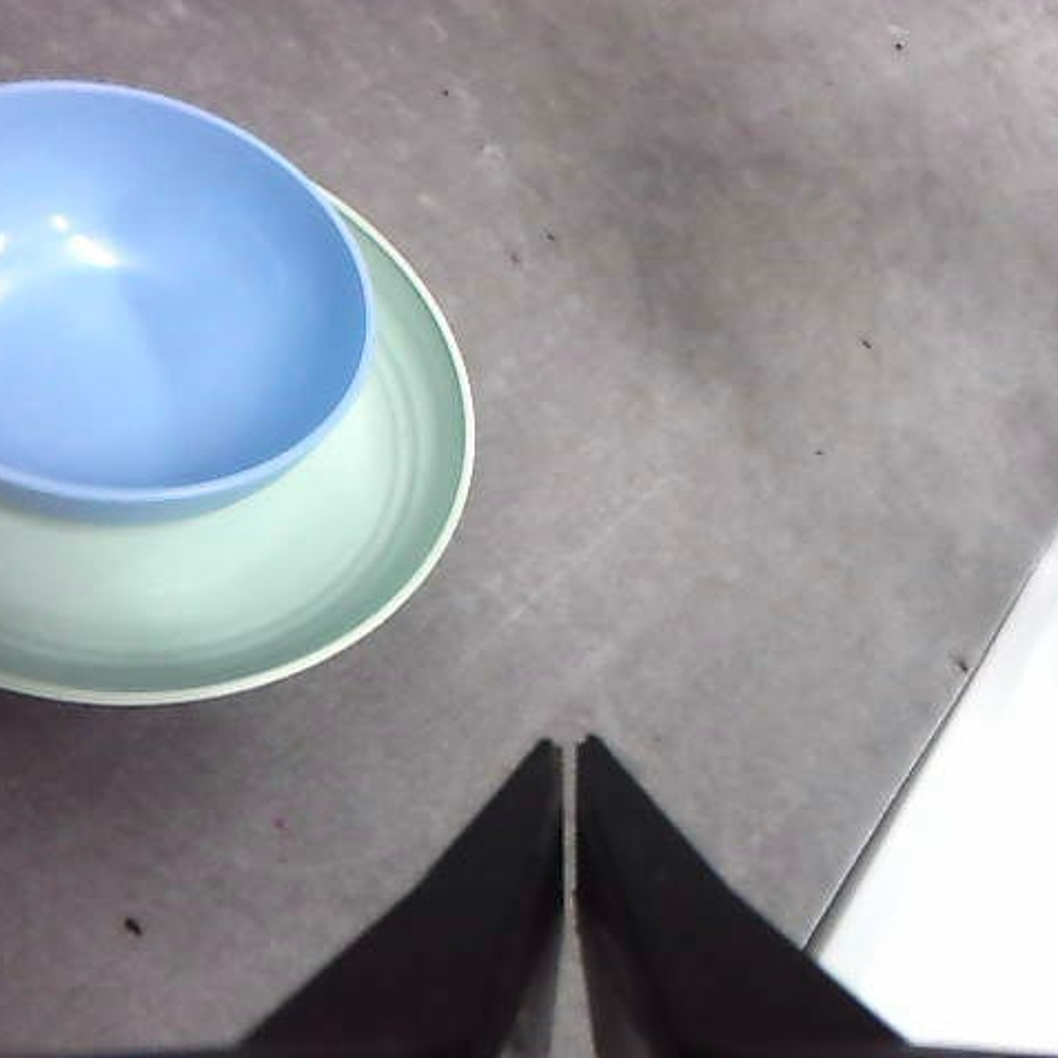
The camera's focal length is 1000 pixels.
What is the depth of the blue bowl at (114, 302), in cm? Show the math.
Physical span ≈ 12.3 cm
Opposite edges: (109, 85), (109, 520)
Span in the image = 520 − 85 = 435 px
Distance from the camera = focal length × physical span / span in the image = 1000 × 12.3 / 435 = 28.3 cm
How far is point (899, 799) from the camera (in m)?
0.377
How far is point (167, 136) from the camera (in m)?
0.293
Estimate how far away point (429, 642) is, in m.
0.327
